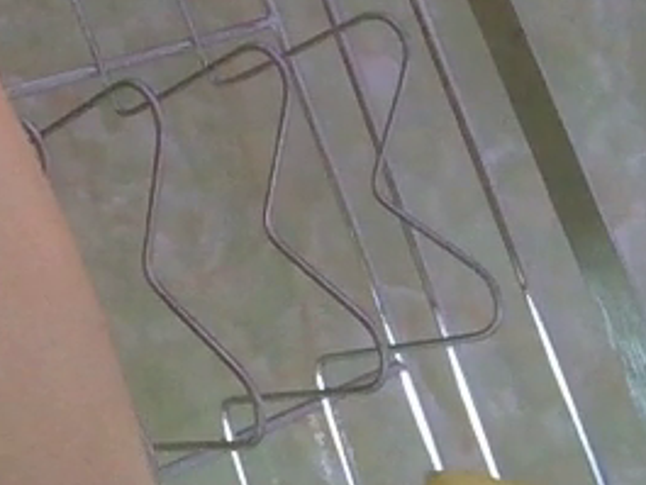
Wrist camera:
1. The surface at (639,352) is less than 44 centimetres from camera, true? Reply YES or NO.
YES
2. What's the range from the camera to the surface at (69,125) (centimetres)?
27.5 centimetres or so.
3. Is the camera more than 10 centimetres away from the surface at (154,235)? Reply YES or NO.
YES
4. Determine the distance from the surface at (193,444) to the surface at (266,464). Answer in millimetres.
Looks like 25 millimetres.
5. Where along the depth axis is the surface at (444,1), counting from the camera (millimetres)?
Looks like 339 millimetres.
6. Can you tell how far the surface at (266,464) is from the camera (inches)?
11.6 inches or so.
